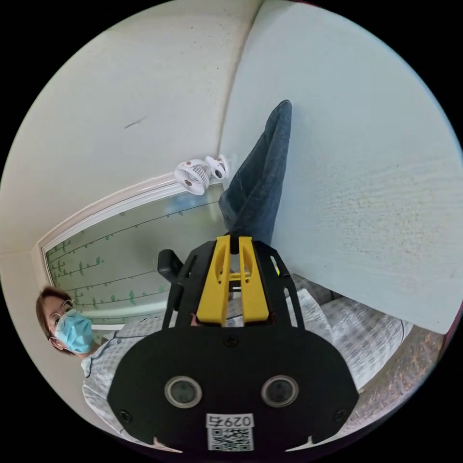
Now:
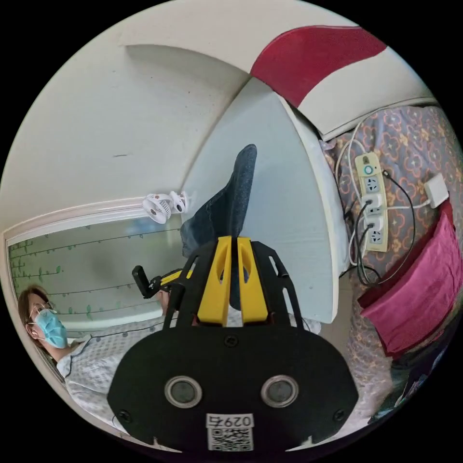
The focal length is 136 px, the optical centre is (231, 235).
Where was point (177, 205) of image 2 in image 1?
[216, 170]
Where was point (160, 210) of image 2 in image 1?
[196, 178]
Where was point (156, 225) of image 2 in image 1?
[196, 199]
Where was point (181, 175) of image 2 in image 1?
[213, 134]
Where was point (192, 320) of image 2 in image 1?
on the gripper
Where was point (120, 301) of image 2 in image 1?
[164, 283]
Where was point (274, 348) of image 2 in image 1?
on the gripper
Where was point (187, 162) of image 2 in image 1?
[217, 115]
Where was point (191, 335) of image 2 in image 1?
on the gripper
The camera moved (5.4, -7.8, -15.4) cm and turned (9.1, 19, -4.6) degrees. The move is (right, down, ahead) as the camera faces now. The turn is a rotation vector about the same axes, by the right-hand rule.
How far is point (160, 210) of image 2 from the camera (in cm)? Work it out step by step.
Same point in image 1: (196, 178)
Lens distortion: too large to triangulate
Depth ≈ 78.7 cm
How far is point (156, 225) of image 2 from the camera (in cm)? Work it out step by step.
Same point in image 1: (196, 199)
Lens distortion: too large to triangulate
Depth ≈ 113.9 cm
